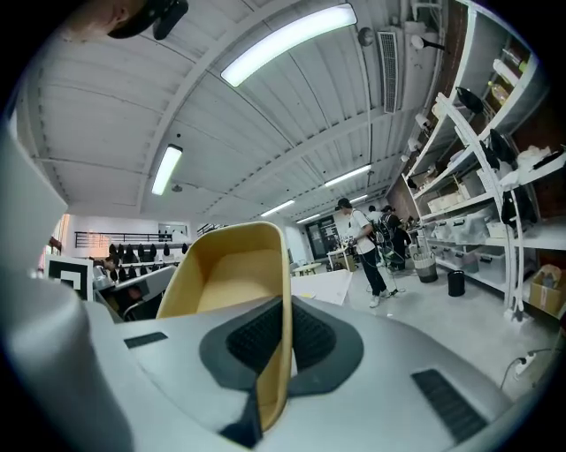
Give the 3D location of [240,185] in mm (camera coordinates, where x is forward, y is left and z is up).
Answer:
(3055, 1088, 1033)

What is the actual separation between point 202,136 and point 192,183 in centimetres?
126.2

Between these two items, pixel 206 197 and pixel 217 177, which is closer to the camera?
pixel 217 177

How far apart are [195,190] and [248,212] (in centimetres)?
236.9

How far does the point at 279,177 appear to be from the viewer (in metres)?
3.25

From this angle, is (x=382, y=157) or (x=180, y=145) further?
(x=382, y=157)

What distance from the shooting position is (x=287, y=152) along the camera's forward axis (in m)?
2.39

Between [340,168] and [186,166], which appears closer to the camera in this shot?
[186,166]

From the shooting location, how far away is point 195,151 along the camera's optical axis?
69.46 inches

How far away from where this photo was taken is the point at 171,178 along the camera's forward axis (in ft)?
6.88

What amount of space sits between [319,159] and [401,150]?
269.7 centimetres

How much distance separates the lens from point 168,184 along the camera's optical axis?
7.203 feet

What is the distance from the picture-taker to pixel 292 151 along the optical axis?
234.9 cm

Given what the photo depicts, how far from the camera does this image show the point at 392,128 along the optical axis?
6.701 ft

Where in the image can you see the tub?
(233,274)

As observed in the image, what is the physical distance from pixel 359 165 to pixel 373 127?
58.14 inches

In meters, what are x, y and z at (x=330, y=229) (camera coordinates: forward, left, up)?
(5.708, -1.981, -0.065)

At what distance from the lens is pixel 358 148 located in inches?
105.62
